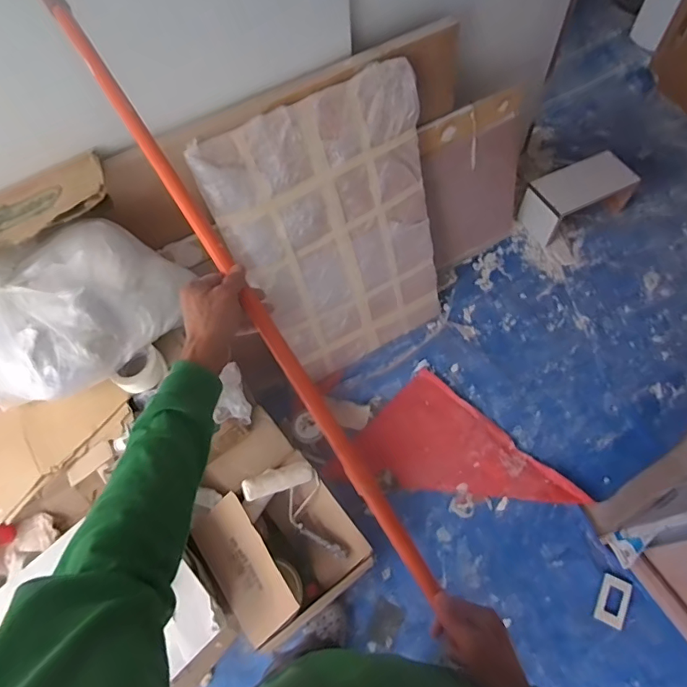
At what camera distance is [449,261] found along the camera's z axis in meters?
1.809

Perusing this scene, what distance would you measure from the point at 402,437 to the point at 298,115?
3.321 feet

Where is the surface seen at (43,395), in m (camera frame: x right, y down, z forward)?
(-0.581, 0.101, 0.956)

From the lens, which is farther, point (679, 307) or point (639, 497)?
point (679, 307)

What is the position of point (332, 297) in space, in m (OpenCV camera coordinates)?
(-0.034, -0.143, 1.534)

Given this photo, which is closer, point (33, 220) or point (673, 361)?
point (33, 220)

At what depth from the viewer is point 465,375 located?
5.585ft

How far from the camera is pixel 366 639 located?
1.360m

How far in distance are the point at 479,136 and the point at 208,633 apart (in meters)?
1.541

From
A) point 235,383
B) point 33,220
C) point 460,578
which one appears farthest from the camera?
point 460,578

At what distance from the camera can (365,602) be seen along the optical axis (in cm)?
139.5

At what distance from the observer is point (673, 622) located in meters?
1.291

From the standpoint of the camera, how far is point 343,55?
4.061 feet

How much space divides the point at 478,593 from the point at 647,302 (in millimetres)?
1207

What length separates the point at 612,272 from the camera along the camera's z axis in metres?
1.883

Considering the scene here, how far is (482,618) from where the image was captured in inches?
20.46

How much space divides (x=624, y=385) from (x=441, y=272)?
73.3cm

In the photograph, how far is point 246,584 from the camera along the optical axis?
3.978ft

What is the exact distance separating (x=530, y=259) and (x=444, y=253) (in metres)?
0.406

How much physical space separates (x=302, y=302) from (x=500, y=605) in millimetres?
1030

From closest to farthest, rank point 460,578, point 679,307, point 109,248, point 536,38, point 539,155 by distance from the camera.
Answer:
1. point 109,248
2. point 460,578
3. point 536,38
4. point 679,307
5. point 539,155

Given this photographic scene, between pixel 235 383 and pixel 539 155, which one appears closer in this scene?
pixel 235 383

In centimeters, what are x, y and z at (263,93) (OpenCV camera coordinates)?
(-20.7, -64.4, 127.3)
